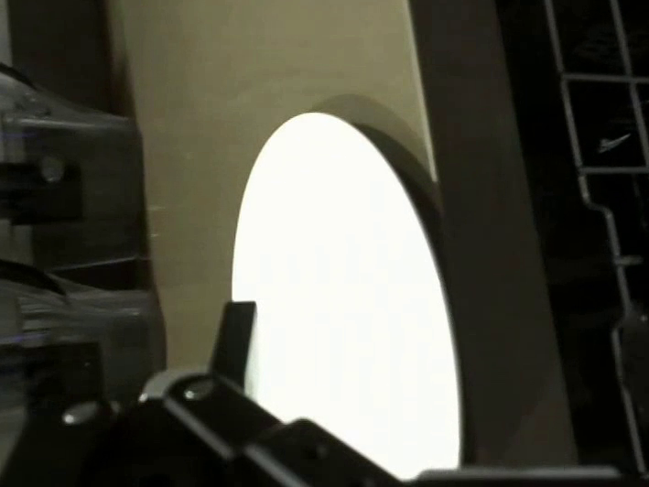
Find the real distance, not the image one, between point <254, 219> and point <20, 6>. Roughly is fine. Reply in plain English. In the real scene, point <254, 219> and point <20, 6> are separated by 62 centimeters, point to point.
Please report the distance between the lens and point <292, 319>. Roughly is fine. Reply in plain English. The depth of point <292, 319> is 35 centimeters.
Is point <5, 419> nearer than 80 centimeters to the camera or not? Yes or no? yes
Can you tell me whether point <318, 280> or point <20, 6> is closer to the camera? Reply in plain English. Comparing point <318, 280> with point <20, 6>, the nearer to the camera is point <318, 280>.
